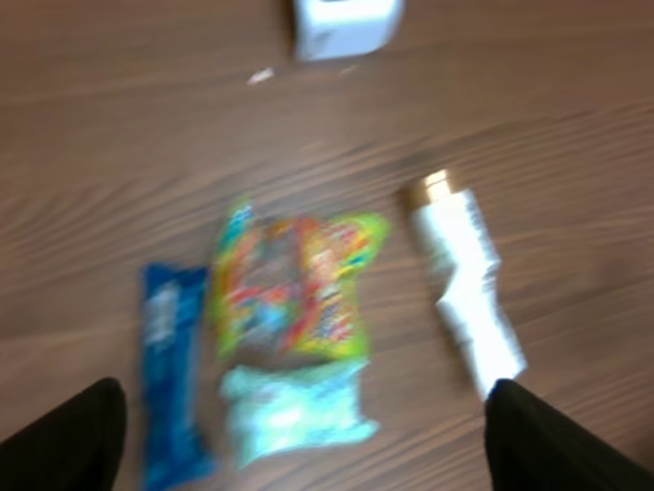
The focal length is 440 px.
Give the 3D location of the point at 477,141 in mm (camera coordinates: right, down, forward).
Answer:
(158, -110, 476)

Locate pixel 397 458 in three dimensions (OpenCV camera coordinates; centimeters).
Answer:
(6.6, 20.2, 42.2)

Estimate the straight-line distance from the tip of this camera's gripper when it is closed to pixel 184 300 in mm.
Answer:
295

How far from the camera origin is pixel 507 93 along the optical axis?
0.49 metres

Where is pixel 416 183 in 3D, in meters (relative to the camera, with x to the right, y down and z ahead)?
(0.083, -0.058, 0.422)

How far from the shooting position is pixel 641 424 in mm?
482

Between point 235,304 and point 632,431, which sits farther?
point 632,431

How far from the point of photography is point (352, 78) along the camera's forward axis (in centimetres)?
45.3

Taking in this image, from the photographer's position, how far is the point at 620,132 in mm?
516

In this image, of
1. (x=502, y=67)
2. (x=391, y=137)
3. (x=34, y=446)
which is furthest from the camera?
(x=502, y=67)

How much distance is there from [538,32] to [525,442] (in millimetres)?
545

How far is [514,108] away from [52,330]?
1.667 feet

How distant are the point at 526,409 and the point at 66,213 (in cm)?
40.7

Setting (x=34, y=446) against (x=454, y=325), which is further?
(x=454, y=325)

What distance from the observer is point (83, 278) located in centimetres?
37.8

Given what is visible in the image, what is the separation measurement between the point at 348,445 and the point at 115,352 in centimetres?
22.8

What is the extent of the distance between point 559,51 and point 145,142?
46.0cm

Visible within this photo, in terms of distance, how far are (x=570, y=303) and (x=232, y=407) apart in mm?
361

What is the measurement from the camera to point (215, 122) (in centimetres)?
41.8

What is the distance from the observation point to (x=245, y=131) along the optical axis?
1.389 ft

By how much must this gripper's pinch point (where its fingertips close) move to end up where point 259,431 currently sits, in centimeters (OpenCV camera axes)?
(-5.0, 12.2, 27.3)

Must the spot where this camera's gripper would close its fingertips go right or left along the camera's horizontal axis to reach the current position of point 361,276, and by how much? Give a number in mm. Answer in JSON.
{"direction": "right", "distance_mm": 40}

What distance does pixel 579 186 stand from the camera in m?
0.50

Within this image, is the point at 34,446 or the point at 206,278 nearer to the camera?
the point at 34,446

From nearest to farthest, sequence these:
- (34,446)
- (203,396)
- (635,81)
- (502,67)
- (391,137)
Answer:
(34,446), (203,396), (391,137), (502,67), (635,81)

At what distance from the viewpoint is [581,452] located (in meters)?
0.07

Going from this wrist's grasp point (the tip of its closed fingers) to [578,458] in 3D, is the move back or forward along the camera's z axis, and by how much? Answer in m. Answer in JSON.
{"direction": "back", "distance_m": 0.028}
